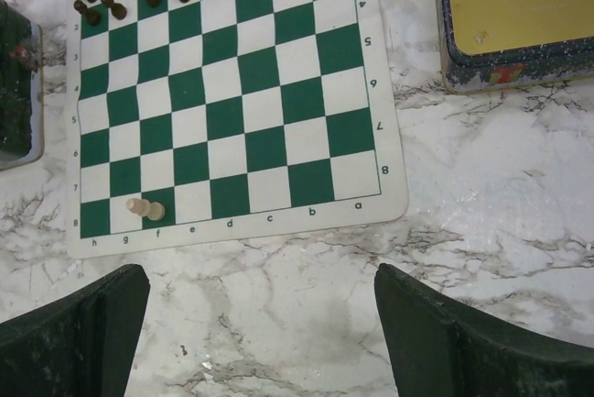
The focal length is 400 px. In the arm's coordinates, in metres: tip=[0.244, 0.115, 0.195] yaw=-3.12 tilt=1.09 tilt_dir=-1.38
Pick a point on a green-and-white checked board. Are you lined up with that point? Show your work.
Green-and-white checked board: at (232, 119)
Where the gripper would land, going straight down: (338, 285)
Error right in the picture ~ -0.091 m
Error up in the picture ~ 0.152 m
Picture right, in the arm's axes = (cos(yaw), sin(yaw)) = (cos(-3.12), sin(-3.12)) = (-1.000, -0.022)
Picture up, in the arm's axes = (-sin(yaw), cos(yaw)) = (0.022, -1.000)
Move = error right * picture right + error up * picture up = -0.091 * (-1.000, -0.022) + 0.152 * (0.022, -1.000) = (0.094, -0.150) m
Goal = tip + move = (0.244, 0.115) + (0.094, -0.150) = (0.338, -0.035) m
Distance to move = sqrt(0.094**2 + (-0.150)**2) = 0.177 m
Lined up (within 0.02 m)? 0.177 >= 0.02, so no
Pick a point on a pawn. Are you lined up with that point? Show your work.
Pawn: at (91, 17)
Where the gripper would land, going straight down: (338, 285)
Error right in the picture ~ -0.253 m
Error up in the picture ~ 0.290 m
Picture right, in the arm's axes = (cos(yaw), sin(yaw)) = (cos(-3.12), sin(-3.12)) = (-1.000, -0.022)
Picture up, in the arm's axes = (-sin(yaw), cos(yaw)) = (0.022, -1.000)
Move = error right * picture right + error up * picture up = -0.253 * (-1.000, -0.022) + 0.290 * (0.022, -1.000) = (0.259, -0.284) m
Goal = tip + move = (0.244, 0.115) + (0.259, -0.284) = (0.503, -0.169) m
Distance to move = sqrt(0.259**2 + (-0.284)**2) = 0.384 m
Lined up (within 0.02 m)? 0.384 >= 0.02, so no
